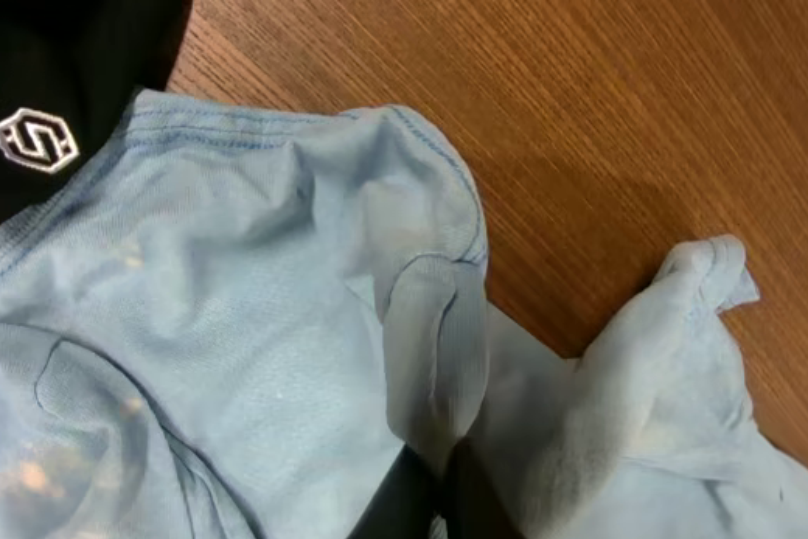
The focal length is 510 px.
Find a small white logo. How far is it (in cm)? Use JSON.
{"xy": [33, 137], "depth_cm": 14.0}
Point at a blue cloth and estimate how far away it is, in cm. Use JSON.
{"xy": [222, 323], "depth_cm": 17.5}
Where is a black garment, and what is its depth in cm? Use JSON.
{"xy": [55, 56], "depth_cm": 14.0}
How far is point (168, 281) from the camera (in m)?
0.165
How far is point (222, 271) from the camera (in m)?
0.172
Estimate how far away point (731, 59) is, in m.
0.206
